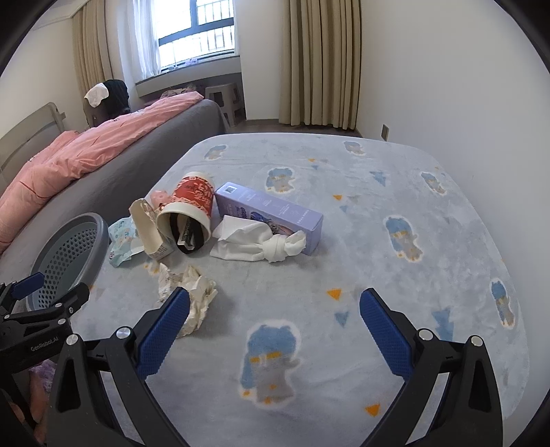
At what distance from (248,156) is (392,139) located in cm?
94.8

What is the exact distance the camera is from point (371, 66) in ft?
3.479

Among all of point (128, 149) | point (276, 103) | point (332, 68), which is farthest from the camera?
point (276, 103)

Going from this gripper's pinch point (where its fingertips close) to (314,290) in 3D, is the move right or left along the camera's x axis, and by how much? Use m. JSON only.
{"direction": "right", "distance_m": 0.040}

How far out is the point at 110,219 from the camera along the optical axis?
466mm

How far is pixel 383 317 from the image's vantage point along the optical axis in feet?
0.267

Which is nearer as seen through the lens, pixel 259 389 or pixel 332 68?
pixel 259 389

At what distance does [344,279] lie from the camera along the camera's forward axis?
0.226m

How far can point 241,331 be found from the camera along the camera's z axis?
0.625ft

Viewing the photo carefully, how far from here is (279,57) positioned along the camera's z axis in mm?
1399

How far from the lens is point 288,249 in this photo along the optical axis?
0.737 feet

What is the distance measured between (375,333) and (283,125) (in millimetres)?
2048

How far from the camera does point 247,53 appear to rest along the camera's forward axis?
1399 mm

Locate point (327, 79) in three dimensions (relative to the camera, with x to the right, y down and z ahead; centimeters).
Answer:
(43.8, -127.7, 141.3)

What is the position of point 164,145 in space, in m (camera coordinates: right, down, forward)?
(-0.421, -0.319, 0.671)

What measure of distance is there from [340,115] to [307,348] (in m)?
1.918

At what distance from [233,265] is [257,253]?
33mm

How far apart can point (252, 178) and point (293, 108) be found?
5.259 feet

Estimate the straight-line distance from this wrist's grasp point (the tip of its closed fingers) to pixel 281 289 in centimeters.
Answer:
9.8

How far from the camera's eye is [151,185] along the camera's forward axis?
2.061 feet

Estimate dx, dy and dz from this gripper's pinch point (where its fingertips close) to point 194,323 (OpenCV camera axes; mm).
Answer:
(-76, 50, 42)

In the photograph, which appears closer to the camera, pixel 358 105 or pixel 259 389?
pixel 259 389

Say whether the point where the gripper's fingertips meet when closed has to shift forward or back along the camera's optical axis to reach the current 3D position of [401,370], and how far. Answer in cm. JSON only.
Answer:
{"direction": "back", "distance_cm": 7.2}

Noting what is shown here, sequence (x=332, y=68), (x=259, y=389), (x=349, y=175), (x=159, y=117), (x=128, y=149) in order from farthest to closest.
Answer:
(x=332, y=68), (x=159, y=117), (x=128, y=149), (x=349, y=175), (x=259, y=389)

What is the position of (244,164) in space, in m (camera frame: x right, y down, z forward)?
(-0.065, -0.138, 0.424)

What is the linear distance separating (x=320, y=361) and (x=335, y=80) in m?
1.894

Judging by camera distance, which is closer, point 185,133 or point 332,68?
point 185,133
